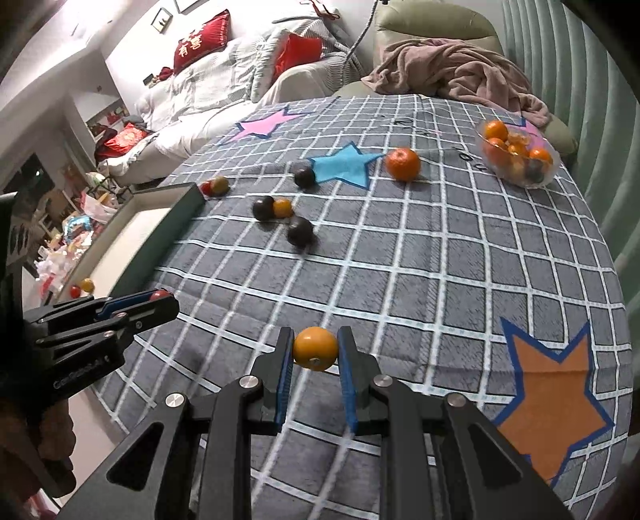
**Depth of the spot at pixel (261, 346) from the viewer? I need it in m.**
0.170 m

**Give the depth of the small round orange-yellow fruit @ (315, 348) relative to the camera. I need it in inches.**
4.1 in

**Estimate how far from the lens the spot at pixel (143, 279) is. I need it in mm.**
245 mm

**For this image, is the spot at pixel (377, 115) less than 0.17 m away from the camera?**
no

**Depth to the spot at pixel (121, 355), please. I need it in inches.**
3.8 in

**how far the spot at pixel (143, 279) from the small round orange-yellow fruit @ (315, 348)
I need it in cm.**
25.1 cm

